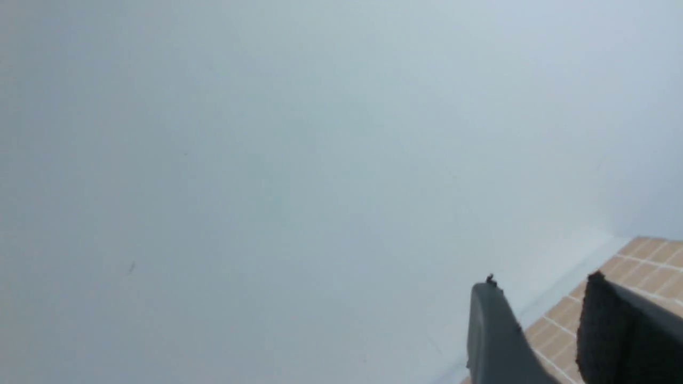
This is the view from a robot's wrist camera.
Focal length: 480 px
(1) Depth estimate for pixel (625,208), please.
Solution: About 678 mm.
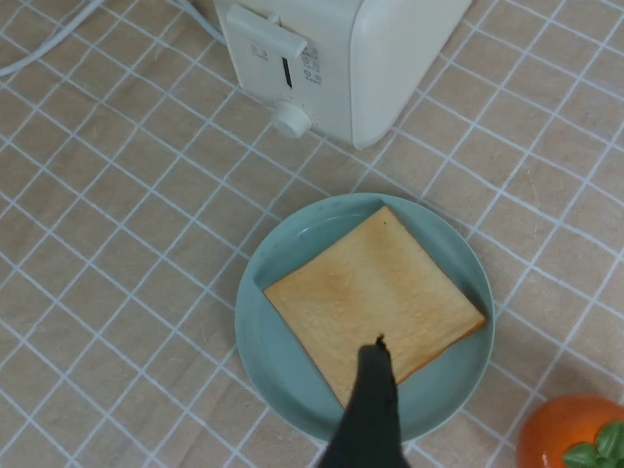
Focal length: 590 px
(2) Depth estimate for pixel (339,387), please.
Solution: About 397 mm.
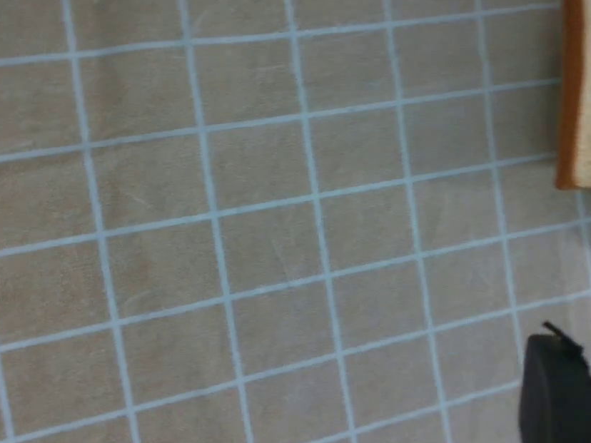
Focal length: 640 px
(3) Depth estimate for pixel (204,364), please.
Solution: About 306 mm.
